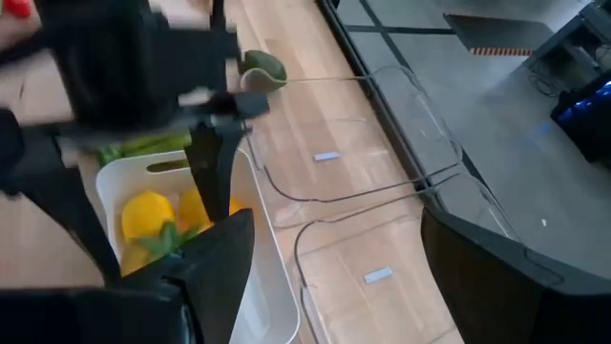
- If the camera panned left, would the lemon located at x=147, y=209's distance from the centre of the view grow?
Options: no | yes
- no
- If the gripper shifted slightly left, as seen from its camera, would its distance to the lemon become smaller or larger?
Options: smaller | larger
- smaller
